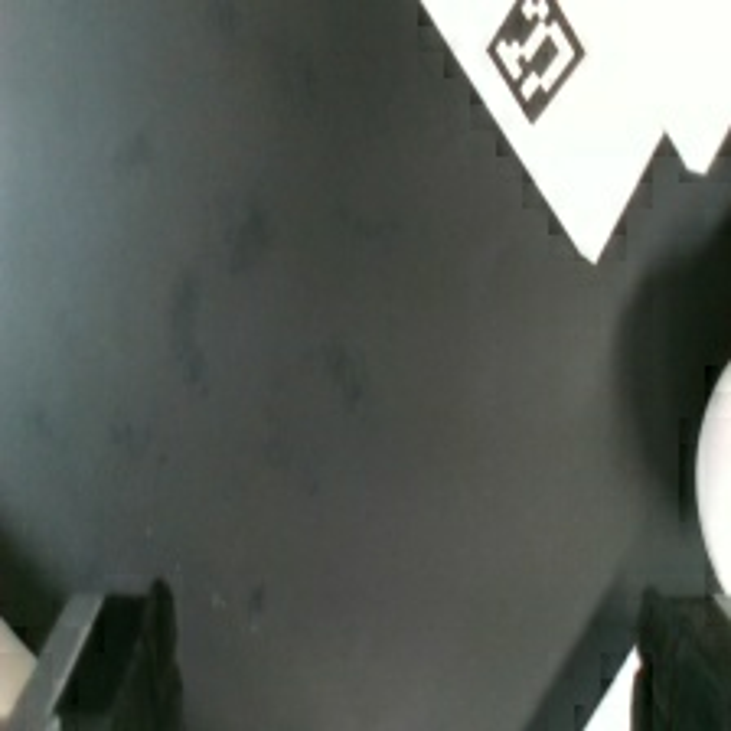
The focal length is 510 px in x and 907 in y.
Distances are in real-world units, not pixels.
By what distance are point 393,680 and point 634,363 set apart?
0.363 feet

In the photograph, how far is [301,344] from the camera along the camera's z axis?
0.179m

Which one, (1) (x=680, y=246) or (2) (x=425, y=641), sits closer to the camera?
(1) (x=680, y=246)

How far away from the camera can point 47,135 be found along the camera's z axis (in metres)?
0.165

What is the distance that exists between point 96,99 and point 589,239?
163mm

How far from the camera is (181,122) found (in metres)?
0.166

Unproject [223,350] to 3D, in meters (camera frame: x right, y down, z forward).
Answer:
(-0.051, -0.002, 0.178)

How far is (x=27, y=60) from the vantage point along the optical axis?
0.162 metres

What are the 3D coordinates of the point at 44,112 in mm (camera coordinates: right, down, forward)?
(-104, -44, 164)

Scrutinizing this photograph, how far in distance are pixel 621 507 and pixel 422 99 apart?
0.112 m

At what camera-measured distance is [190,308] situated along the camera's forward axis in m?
0.176

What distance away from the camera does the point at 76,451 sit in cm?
18.3

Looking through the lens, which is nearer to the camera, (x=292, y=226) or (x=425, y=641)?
(x=292, y=226)

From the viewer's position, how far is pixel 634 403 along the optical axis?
7.29 inches

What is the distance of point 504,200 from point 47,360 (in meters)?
0.158

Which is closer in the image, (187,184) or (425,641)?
(187,184)

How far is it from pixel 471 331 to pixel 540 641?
0.249 ft

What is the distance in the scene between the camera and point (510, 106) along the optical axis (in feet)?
0.549

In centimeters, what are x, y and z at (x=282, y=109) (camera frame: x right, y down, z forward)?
(-2.8, -4.5, 16.6)

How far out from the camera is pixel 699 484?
170 millimetres

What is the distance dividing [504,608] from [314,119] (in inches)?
4.84
